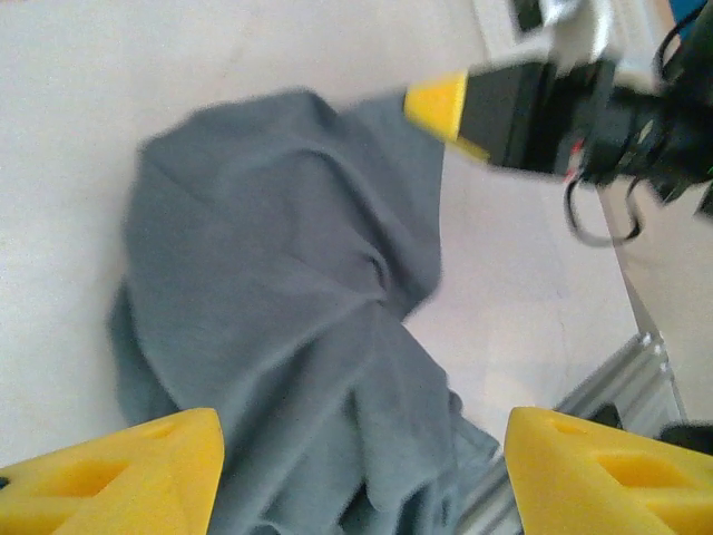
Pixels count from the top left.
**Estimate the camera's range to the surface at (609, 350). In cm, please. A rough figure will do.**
57 cm

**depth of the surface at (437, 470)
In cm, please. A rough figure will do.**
25 cm

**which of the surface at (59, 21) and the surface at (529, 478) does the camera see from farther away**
the surface at (59, 21)

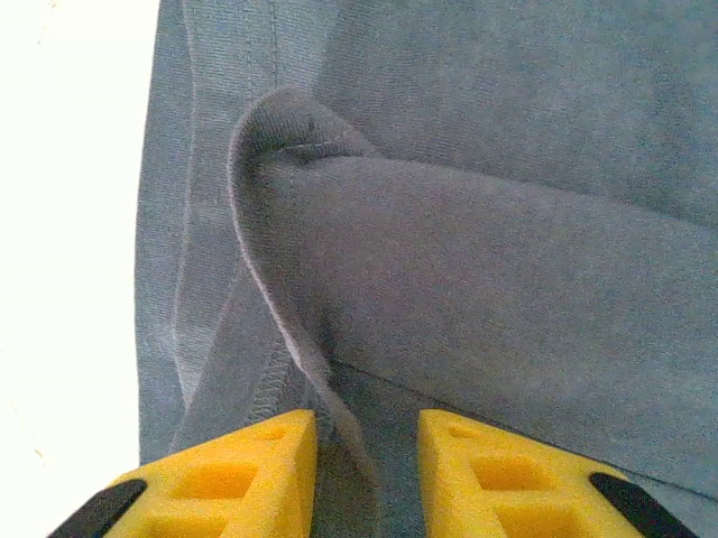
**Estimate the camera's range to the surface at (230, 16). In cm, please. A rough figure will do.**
11 cm

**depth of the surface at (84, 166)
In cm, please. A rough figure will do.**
12 cm

